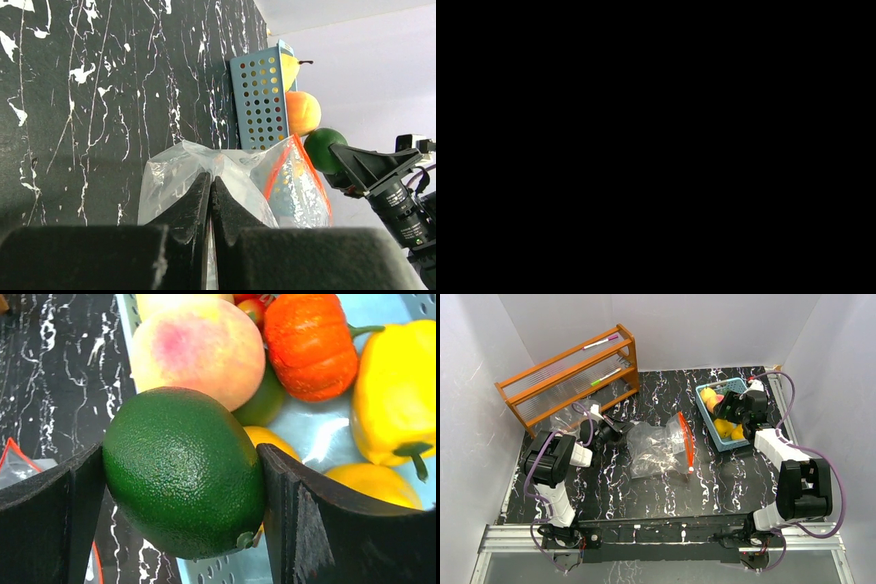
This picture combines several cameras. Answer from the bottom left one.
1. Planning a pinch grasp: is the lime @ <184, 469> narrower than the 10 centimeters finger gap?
Yes.
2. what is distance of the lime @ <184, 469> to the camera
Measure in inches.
Maybe 4.2 inches.
